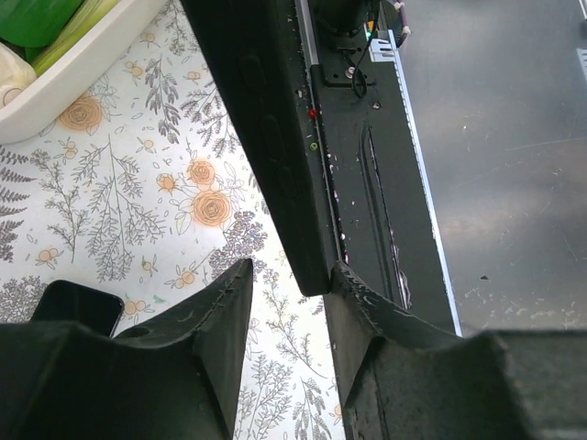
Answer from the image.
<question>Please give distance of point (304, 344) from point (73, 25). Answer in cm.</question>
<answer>40.7 cm.</answer>
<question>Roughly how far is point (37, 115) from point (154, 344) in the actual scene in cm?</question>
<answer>35.2 cm.</answer>
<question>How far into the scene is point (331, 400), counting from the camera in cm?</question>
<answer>37.3 cm.</answer>
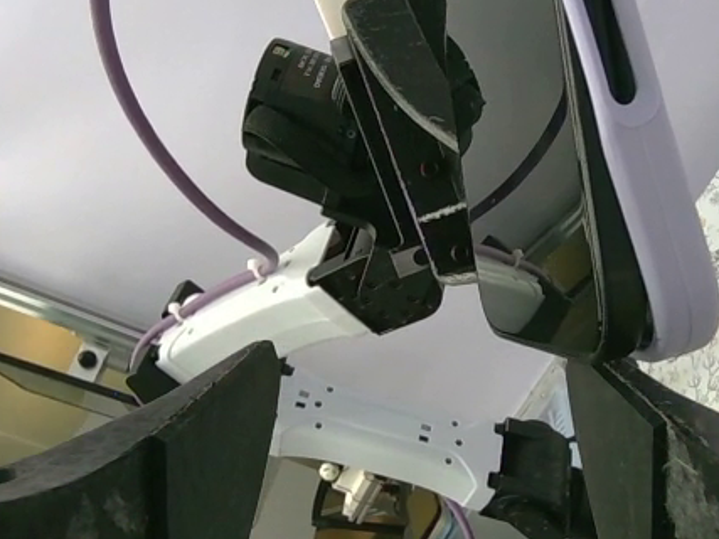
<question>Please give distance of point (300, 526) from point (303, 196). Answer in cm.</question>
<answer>250.1 cm.</answer>
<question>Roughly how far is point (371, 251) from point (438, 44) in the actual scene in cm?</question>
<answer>15.2 cm.</answer>
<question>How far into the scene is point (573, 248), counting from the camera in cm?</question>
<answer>10.9 cm.</answer>
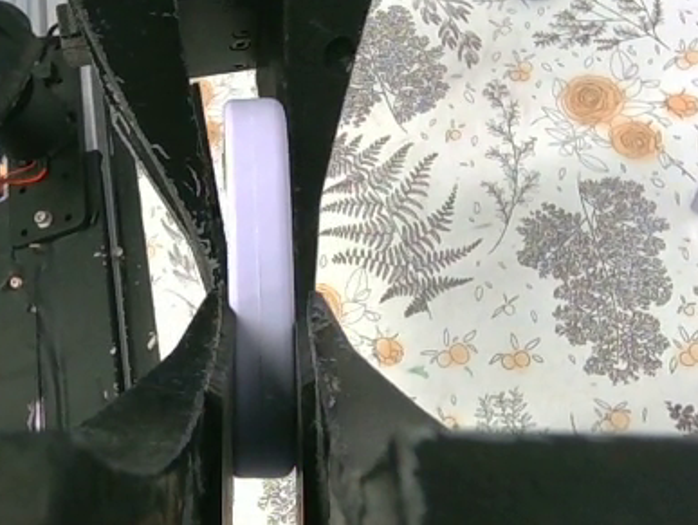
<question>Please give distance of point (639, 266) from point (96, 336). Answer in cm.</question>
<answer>36.7 cm.</answer>
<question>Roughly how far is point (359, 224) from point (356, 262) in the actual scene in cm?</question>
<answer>2.8 cm.</answer>
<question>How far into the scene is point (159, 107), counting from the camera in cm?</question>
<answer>15.2 cm.</answer>
